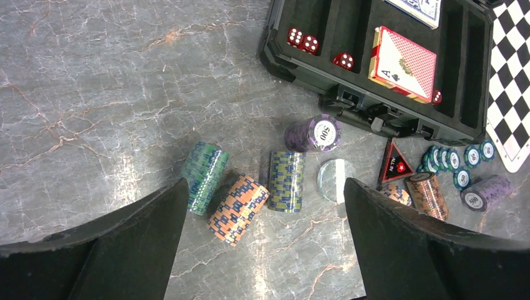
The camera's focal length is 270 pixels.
fingertip approach offset of the red-black triangle seen at x=393, y=165: 149mm
the red deck seen at x=405, y=64 from gripper fingertips: 262mm
